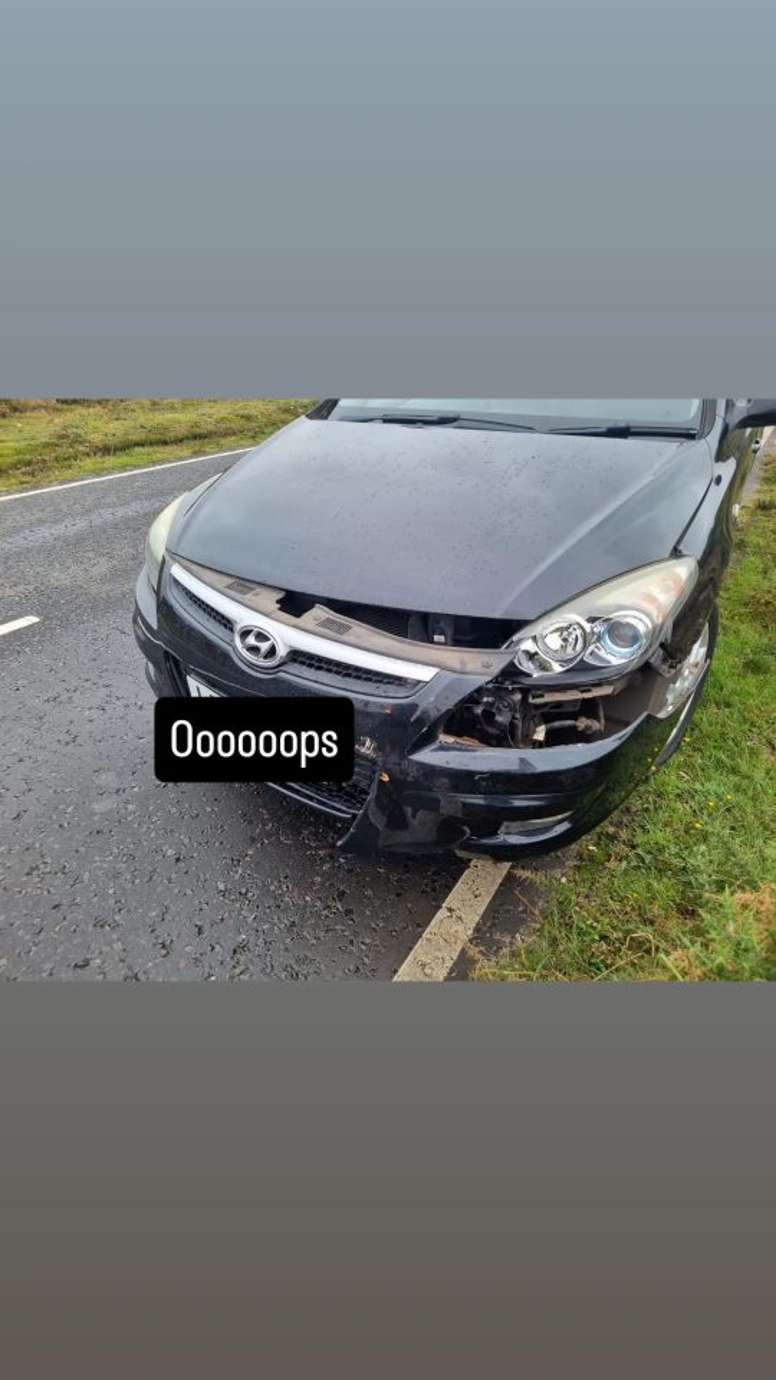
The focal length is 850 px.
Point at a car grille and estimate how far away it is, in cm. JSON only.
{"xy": [311, 660], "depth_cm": 247.3}
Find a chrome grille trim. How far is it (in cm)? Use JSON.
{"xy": [302, 636], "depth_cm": 248.9}
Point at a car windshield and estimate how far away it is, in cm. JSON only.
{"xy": [529, 413], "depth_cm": 276.9}
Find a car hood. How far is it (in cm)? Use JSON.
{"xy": [443, 513], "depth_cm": 269.7}
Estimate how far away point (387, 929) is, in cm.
274.7
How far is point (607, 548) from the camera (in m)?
2.55
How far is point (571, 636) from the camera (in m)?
2.40
